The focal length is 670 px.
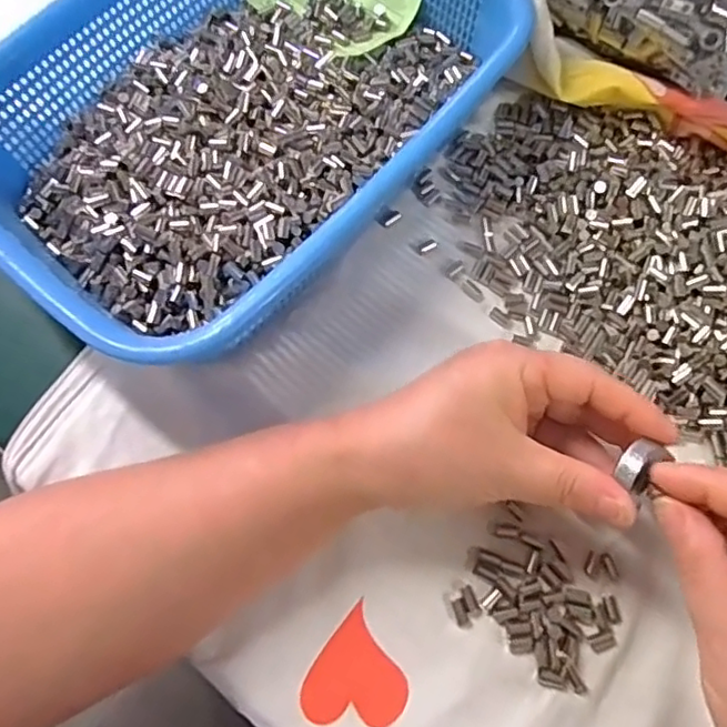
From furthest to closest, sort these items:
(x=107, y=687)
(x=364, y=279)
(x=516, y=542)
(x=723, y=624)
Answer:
(x=364, y=279) > (x=516, y=542) > (x=107, y=687) > (x=723, y=624)

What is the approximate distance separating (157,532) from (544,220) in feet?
0.811

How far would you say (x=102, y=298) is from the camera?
1.106 feet

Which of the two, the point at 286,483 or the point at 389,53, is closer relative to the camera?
the point at 286,483

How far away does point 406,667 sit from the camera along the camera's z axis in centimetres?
30.7

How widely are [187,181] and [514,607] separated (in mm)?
260

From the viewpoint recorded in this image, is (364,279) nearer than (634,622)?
No

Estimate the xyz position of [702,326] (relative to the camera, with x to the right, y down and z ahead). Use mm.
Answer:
(169, -19, 329)

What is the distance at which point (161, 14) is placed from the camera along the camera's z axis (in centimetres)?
38.2

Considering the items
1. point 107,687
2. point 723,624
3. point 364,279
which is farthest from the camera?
point 364,279

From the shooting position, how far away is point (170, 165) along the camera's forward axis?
346mm

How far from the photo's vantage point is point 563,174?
36.0cm

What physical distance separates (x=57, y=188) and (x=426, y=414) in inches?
9.39

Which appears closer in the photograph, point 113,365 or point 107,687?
point 107,687

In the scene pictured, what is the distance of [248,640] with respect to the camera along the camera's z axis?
12.33 inches

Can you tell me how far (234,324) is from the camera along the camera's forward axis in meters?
0.281

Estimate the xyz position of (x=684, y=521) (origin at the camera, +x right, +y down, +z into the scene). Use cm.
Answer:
(12.0, 5.8, 25.4)

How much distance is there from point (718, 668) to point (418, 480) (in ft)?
0.388

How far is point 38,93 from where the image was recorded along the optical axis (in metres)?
0.355

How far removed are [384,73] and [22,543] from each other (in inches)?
11.56

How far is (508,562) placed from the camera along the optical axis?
316 mm

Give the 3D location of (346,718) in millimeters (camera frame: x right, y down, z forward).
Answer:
(-7, 148, 302)

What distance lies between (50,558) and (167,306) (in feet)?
0.408
